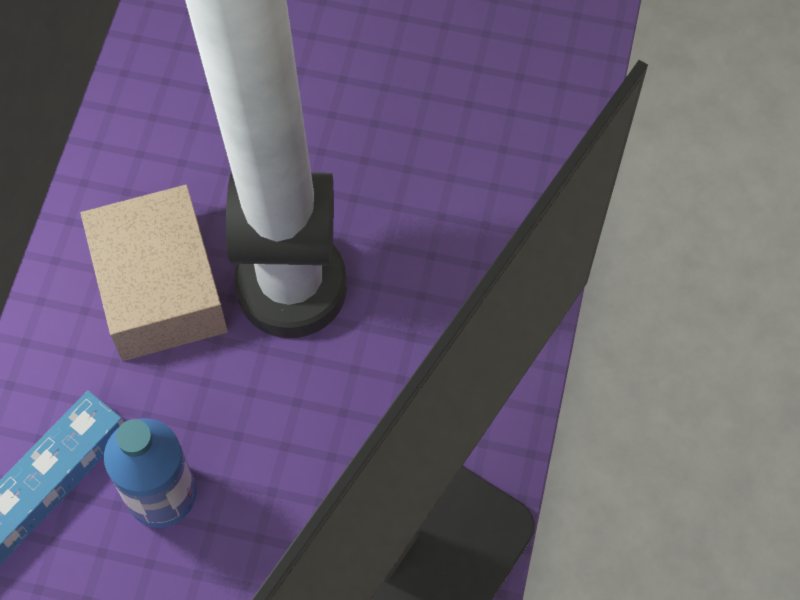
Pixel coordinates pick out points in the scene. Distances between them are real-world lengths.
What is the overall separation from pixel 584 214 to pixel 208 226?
510 millimetres

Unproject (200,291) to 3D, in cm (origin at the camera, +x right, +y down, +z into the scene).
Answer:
(-19.6, -0.8, 144.4)

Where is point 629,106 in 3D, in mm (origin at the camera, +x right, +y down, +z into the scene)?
(171, -144, 1097)

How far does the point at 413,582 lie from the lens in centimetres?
138.5

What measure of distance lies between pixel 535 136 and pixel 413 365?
0.300 meters

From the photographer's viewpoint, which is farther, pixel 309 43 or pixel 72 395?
pixel 309 43

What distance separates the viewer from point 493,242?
5.071 feet

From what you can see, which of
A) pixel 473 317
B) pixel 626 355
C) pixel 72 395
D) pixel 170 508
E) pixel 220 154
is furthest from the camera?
pixel 626 355

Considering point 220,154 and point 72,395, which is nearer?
point 72,395

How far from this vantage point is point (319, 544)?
0.959m

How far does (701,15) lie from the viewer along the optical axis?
266.9 cm

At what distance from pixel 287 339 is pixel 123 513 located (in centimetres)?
23.8

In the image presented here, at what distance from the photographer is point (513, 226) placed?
1554 mm

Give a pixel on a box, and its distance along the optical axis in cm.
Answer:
(153, 273), 145.2 cm

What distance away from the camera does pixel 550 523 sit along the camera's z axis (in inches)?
89.51

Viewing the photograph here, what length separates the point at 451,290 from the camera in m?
1.522

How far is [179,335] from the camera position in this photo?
4.833 feet

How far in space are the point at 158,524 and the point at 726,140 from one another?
4.877 ft
